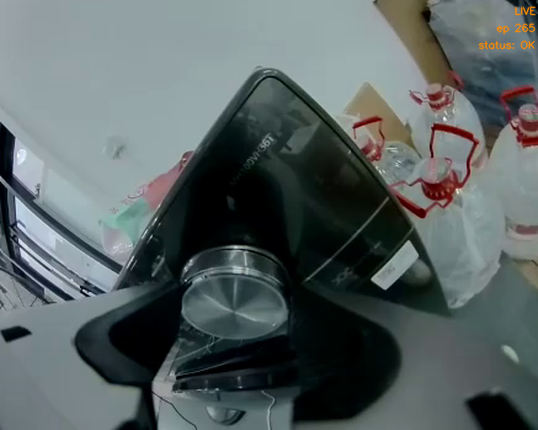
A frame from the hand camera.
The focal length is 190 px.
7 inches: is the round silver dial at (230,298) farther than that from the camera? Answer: No
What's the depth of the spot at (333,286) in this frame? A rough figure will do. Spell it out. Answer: Five inches
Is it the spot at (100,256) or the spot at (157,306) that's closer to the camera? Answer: The spot at (157,306)
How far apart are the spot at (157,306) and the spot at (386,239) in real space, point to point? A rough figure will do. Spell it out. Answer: Five inches
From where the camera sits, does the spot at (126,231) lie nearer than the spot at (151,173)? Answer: Yes
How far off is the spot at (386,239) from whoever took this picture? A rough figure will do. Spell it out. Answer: Four inches
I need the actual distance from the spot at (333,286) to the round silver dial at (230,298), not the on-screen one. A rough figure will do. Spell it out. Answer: Three inches
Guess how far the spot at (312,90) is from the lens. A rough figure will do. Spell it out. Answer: Twenty-seven inches
